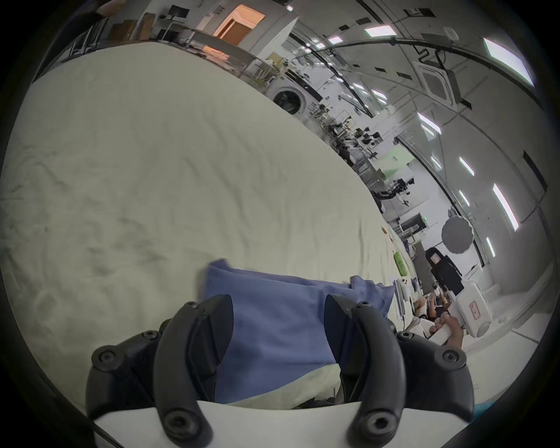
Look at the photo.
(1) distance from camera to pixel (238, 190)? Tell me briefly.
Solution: From the lens, pixel (238, 190) is about 24.6 centimeters away.
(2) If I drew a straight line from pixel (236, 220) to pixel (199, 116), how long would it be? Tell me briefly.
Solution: Measured in 3D, the distance from pixel (236, 220) to pixel (199, 116) is 24.4 centimeters.
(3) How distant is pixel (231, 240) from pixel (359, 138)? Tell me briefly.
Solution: The 3D distance between pixel (359, 138) and pixel (231, 240) comes to 625.3 centimeters.
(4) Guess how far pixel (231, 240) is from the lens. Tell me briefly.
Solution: From the viewpoint of this photo, pixel (231, 240) is 19.9 centimeters away.
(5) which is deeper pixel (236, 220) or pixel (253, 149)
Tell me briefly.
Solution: Ranking pixel (236, 220) and pixel (253, 149) by depth, the farther comes out as pixel (253, 149).
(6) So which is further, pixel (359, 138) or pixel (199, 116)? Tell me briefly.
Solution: Of pixel (359, 138) and pixel (199, 116), the more remote from the camera is pixel (359, 138).
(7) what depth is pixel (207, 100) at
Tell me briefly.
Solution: Pixel (207, 100) lies at roughly 31.5 centimeters from the camera.
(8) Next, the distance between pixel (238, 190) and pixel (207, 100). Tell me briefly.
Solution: distance from pixel (238, 190) to pixel (207, 100) is roughly 29.7 centimeters
